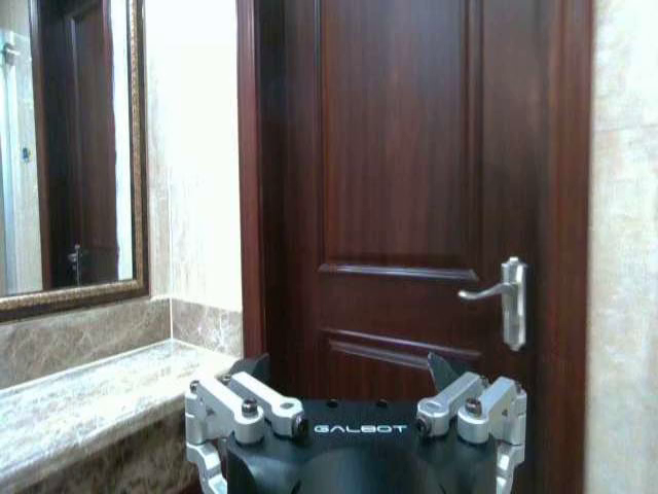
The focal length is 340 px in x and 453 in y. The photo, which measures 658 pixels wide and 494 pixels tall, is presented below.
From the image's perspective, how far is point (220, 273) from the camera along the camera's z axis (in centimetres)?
106.5

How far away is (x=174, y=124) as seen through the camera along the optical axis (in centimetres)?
118.1

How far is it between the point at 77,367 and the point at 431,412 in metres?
1.13

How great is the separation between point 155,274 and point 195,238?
0.18 m

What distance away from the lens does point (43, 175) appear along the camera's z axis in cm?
166.5

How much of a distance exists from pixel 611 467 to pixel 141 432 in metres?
0.93

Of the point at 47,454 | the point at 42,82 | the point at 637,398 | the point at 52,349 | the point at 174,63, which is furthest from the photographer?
the point at 42,82

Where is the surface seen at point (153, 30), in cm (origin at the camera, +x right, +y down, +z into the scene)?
(-61.6, -57.7, 114.9)

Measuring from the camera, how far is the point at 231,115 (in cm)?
103.5

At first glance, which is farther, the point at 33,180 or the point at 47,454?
the point at 33,180

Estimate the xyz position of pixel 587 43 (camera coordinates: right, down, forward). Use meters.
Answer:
(0.423, -0.261, 0.554)

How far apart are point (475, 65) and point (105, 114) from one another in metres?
1.57

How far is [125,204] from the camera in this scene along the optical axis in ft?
4.21

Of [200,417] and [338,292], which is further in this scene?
[338,292]

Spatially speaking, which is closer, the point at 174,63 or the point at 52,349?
the point at 52,349

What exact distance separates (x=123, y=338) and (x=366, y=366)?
29.99 inches

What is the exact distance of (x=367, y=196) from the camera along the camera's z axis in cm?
89.8

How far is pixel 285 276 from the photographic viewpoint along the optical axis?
40.91 inches

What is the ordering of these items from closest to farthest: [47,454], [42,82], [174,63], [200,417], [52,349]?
[200,417], [47,454], [52,349], [174,63], [42,82]

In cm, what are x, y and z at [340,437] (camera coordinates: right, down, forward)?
(0.3, 5.4, 13.1)

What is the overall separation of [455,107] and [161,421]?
2.928ft

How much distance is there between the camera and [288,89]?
101.9 centimetres

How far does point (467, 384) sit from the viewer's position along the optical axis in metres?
0.16
